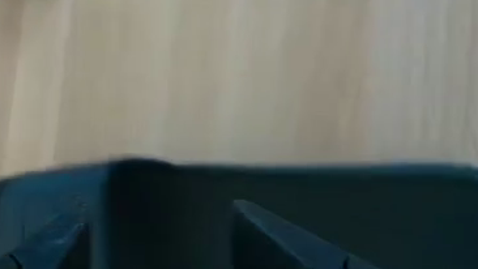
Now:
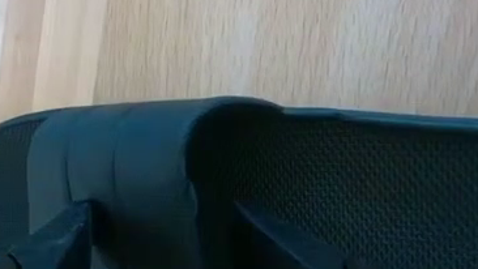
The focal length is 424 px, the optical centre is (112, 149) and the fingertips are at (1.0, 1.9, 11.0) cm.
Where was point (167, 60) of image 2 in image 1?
[108, 130]
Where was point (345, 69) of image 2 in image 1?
[233, 132]
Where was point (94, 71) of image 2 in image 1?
[54, 141]
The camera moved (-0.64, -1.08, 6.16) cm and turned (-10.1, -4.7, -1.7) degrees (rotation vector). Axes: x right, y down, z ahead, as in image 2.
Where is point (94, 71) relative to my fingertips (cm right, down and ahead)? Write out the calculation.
Same point in image 1: (54, 141)
Lens distortion: small
Without the rotation = (54, 141) rotated by (10.1, 4.7, 1.7) degrees = (90, 64)
Disparity in y = 64 - 71 = -7 px, too small to triangulate
Estimated depth: about 34.7 cm
Right of the camera = (x - centre x) * depth / focal length = (94 - 112) * 34.7 / 424 = -1.5 cm
Down from the camera = (y - centre y) * depth / focal length = (71 - 149) * 34.7 / 424 = -6.4 cm
Offset = (right, down, depth) - fingertips = (-1.5, -6.4, 34.7) - (1.0, 1.9, 11.0) = (-2.5, -8.3, 23.7) cm
Between the fingers? no
